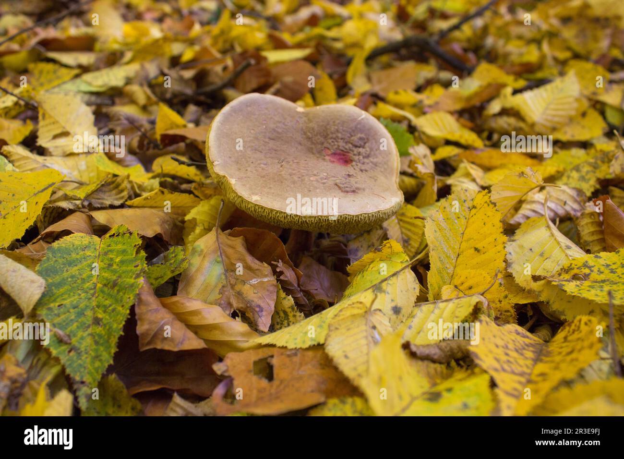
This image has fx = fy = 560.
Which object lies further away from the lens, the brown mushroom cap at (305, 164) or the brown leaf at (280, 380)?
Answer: brown mushroom cap
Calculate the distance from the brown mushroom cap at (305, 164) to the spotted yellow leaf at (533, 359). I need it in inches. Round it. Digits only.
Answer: 5
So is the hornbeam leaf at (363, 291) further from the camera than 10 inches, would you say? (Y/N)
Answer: N.
